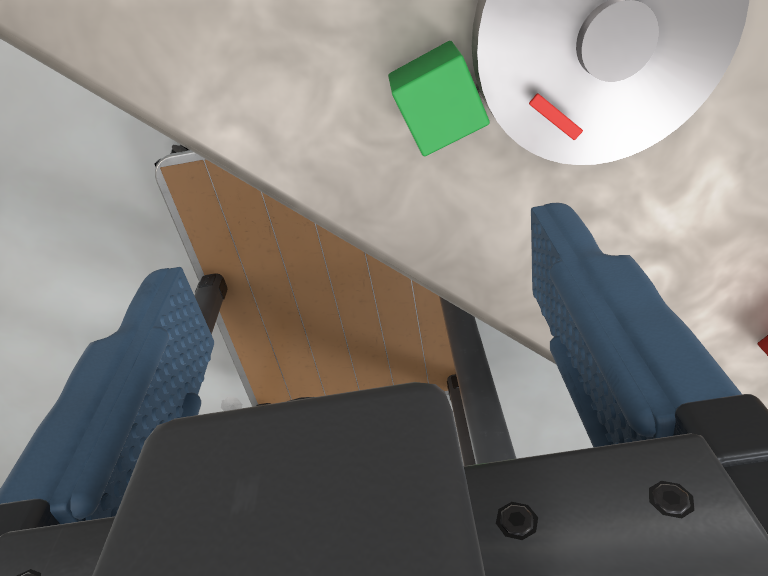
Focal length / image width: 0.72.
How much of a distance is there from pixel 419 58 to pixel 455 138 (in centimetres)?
5.8

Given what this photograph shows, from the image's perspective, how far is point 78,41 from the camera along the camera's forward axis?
34.0cm

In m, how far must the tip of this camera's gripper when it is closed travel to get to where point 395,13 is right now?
0.245

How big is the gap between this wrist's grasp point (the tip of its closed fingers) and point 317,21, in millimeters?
244

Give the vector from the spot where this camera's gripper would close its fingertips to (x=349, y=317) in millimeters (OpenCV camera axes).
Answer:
(-75, 72, 1160)

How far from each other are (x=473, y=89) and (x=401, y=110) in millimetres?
43

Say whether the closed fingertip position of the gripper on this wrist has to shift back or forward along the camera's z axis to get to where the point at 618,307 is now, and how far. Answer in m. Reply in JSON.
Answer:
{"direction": "back", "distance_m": 0.051}

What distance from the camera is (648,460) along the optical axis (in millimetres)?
69

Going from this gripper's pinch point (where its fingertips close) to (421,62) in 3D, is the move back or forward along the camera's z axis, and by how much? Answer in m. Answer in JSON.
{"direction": "forward", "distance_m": 0.182}

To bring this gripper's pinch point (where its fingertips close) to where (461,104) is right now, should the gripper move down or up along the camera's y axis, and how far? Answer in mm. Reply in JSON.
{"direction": "up", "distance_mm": 105}

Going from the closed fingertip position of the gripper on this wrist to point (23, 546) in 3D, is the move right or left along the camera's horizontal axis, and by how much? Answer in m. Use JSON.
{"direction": "left", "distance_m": 0.041}

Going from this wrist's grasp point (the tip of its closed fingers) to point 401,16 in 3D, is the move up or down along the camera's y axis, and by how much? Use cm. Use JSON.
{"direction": "up", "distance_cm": 16.3}

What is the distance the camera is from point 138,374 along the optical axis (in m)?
0.117

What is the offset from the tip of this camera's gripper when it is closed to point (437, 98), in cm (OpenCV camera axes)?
(3.7, -10.8, 16.7)

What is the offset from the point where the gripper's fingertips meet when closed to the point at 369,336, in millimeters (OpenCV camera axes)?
(-29, 120, 1195)

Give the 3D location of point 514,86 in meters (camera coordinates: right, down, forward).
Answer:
(0.081, -0.125, 0.346)

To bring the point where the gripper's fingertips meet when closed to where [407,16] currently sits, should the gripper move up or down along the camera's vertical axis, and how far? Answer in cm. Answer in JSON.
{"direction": "up", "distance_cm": 16.3}

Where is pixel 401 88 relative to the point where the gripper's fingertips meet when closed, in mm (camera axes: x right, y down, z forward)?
(16, -112, 163)

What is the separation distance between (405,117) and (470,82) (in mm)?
42

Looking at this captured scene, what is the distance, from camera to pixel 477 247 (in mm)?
435
